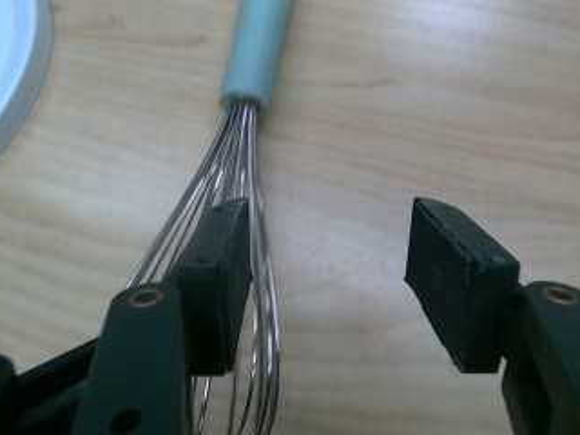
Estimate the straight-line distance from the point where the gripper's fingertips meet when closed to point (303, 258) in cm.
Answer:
5.5

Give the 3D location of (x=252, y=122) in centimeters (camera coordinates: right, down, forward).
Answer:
(-1.6, -4.1, 17.2)

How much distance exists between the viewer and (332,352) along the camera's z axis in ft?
0.501

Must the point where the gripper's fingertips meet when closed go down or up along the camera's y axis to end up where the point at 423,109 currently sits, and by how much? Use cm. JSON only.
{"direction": "up", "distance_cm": 5.8}

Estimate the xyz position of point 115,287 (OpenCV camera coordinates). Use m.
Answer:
(-0.073, 0.029, 0.167)

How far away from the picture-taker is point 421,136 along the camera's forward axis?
0.180 meters

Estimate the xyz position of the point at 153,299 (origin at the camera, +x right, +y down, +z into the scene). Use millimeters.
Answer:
(-24, 14, 70)

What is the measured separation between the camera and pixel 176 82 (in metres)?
0.198

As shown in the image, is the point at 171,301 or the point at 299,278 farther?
the point at 299,278

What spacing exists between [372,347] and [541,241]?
8.4 centimetres

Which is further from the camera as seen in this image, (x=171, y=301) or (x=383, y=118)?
(x=383, y=118)

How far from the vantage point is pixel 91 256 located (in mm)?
172

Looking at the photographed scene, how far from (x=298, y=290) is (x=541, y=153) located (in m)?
0.126

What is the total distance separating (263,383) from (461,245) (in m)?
0.104

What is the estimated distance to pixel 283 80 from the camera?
0.637 feet

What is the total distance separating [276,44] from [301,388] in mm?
147

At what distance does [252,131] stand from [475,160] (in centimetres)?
10.1

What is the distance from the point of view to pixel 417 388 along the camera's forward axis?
0.481 feet

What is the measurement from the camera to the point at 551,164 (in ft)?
0.563

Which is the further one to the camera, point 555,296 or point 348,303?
point 348,303

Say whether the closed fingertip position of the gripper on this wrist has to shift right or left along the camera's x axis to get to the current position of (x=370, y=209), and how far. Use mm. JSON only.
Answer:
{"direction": "right", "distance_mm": 21}

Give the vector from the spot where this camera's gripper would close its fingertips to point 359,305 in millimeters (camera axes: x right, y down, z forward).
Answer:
(14, 29, 46)

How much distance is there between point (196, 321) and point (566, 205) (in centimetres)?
16.7

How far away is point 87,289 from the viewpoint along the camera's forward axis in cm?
16.7

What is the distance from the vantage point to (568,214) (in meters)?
0.164

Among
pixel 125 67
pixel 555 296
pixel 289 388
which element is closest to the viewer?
pixel 555 296

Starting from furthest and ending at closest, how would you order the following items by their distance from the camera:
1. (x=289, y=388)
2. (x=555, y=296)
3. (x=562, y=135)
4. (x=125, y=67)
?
(x=125, y=67) > (x=562, y=135) > (x=289, y=388) > (x=555, y=296)
